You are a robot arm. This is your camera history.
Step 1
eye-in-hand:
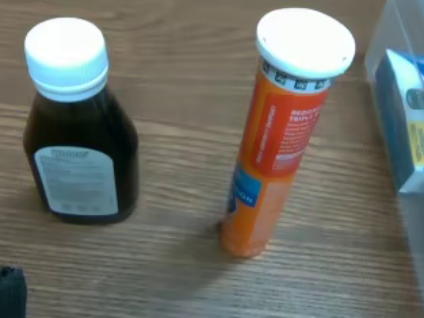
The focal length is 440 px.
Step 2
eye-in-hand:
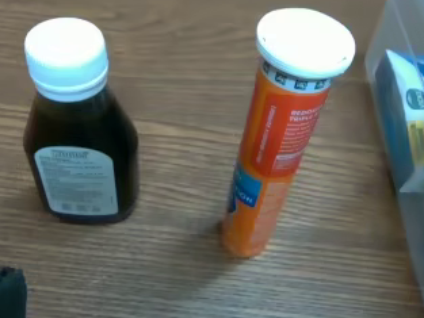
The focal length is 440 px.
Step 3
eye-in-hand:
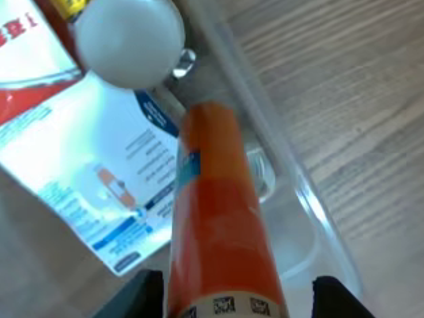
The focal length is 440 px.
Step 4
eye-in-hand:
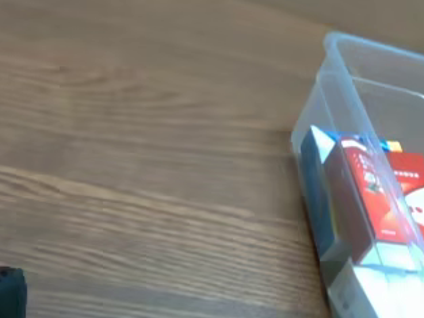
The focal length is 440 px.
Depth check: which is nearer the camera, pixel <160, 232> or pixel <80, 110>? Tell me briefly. Looks like pixel <160, 232>.
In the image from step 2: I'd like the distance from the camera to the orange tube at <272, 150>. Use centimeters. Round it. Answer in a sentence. It's roughly 17 cm from the lens.
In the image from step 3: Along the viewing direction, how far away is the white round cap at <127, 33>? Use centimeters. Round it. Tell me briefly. Somewhere near 12 cm.
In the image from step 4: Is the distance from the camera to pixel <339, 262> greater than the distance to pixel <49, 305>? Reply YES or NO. YES
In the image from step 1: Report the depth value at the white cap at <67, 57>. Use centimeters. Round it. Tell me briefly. Roughly 16 cm.
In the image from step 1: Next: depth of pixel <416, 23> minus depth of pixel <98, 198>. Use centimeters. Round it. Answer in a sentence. The gap is 6 cm.
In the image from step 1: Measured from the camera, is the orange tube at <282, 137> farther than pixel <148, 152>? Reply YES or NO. NO
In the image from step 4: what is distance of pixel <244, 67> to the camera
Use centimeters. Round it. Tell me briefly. 46 cm.
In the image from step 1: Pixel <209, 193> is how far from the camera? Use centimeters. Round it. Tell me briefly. Maybe 26 cm.
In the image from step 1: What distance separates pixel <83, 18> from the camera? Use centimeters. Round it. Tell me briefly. 36 cm from the camera.
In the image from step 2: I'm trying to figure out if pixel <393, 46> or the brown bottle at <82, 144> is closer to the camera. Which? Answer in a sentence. The nearer one is the brown bottle at <82, 144>.
